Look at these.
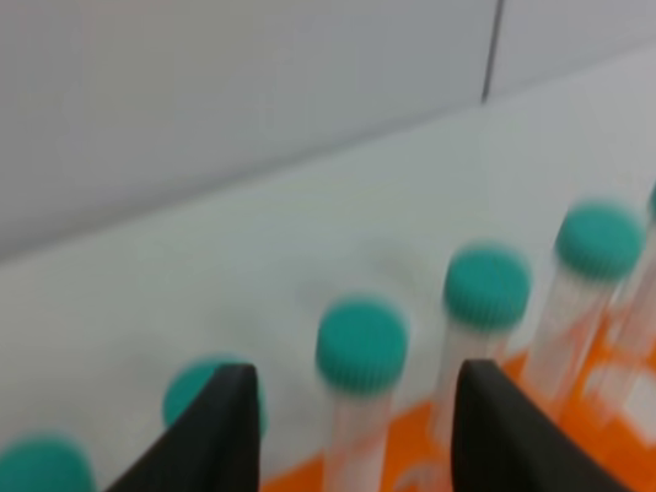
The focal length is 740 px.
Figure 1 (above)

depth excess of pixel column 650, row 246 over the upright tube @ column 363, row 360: 5.8 centimetres.
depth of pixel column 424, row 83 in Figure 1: 41.5 centimetres.
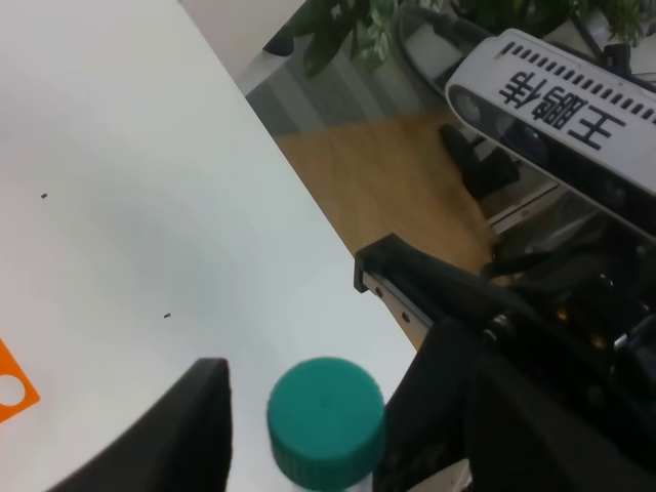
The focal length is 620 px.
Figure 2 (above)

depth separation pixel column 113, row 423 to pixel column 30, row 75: 10.3 centimetres.
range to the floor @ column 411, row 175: 294.3 centimetres.
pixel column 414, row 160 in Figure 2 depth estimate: 309.5 centimetres.
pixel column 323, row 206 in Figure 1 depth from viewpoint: 37.6 centimetres.
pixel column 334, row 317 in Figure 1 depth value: 16.9 centimetres.
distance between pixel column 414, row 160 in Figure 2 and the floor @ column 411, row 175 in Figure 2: 18.2 centimetres.
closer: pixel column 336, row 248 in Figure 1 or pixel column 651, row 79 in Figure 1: Pixel column 336, row 248 in Figure 1.
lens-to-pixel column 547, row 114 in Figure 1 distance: 44.0 centimetres.
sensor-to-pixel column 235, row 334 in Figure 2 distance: 52.4 centimetres.
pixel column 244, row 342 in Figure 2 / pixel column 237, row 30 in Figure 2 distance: 63.2 centimetres.
